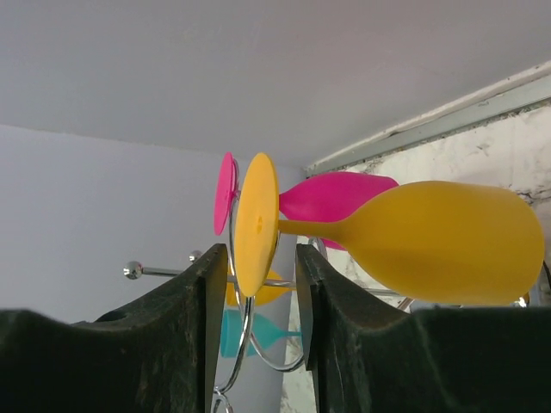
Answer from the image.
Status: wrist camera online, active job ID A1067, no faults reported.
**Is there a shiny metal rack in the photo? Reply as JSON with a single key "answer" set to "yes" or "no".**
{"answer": "yes"}

**How far are the point located at (448,241) and point (157,113) from each other in m? Answer in JSON.**
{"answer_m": 0.483}

**Roughly how far is point (316,157) from point (529,295) in the actual scene in m? Answer in JSON.**
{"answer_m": 0.500}

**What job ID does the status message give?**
Job ID A1067

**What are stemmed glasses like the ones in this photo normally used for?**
They are normally used for drinking wine or other beverages.

**Tell me if point (529,295) is beyond 0.19 m from the camera. Answer in JSON.**
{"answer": true}

**Need the farther of point (347,28) and the point located at (448,241) from the camera. Answer in JSON.**
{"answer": "point (347,28)"}

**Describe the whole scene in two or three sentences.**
Brightly coloured stemmed glasses in yellow, pink and teal are held on a shiny metal rack, and the view is tilted. Two dark gripper fingers reach in from the bottom edge. Behind them are plain pale grey surfaces and a white, marble-like surface on the right.

